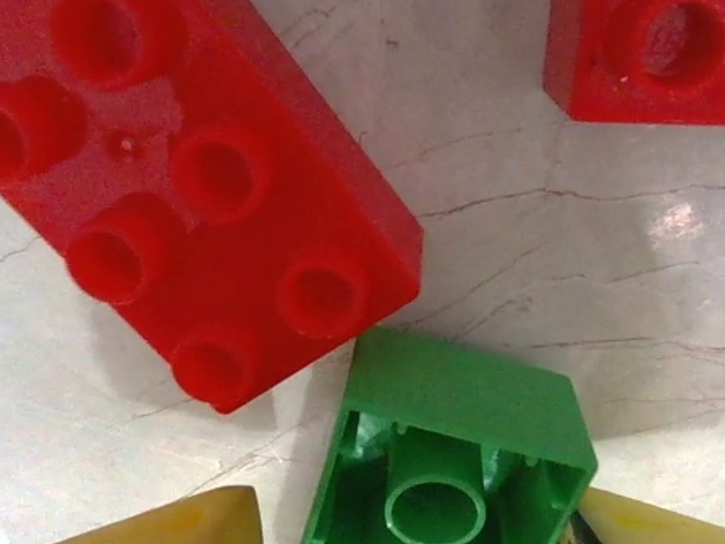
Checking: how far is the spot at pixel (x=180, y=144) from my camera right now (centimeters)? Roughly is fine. 6 cm
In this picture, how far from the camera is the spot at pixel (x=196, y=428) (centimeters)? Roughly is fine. 11 cm
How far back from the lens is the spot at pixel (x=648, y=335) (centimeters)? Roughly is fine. 9 cm
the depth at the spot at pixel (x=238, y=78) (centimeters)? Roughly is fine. 6 cm
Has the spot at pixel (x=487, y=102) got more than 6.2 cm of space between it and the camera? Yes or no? Yes
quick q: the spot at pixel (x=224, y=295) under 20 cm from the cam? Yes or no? Yes
